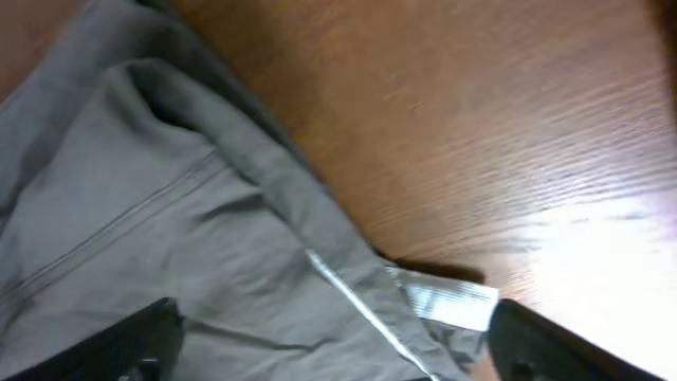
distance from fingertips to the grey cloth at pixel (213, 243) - 13 cm
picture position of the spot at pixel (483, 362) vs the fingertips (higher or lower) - lower
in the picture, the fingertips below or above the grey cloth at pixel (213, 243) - below
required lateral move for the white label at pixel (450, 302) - right
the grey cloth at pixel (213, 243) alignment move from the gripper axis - left: 7 cm; down: 4 cm
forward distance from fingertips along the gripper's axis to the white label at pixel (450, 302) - 8 cm
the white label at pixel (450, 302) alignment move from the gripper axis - right: 7 cm; down: 7 cm
